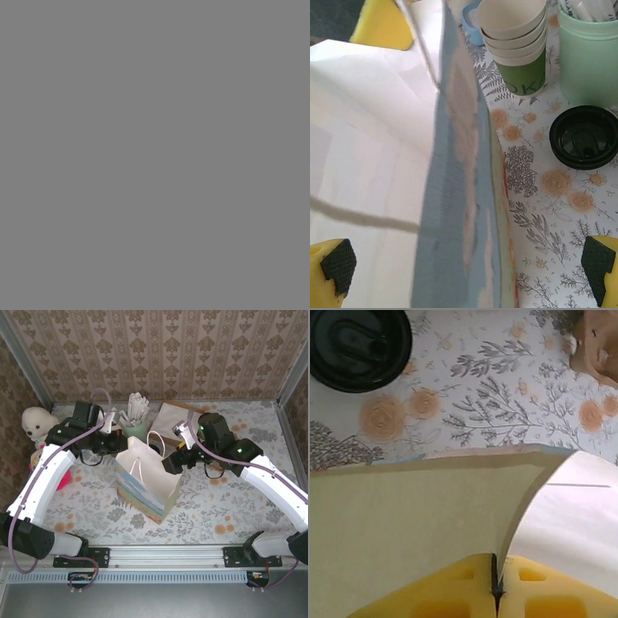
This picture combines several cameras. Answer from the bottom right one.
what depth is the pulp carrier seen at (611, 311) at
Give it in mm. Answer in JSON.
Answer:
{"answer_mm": 435}
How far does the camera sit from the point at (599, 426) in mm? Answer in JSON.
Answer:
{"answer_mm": 482}
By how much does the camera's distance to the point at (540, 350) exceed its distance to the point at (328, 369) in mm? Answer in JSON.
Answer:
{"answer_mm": 136}
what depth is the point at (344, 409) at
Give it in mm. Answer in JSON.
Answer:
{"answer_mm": 335}
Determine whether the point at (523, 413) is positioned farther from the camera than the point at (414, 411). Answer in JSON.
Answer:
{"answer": true}
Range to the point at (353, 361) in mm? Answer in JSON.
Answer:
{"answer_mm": 322}
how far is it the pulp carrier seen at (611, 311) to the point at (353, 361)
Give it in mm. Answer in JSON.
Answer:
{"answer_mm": 302}
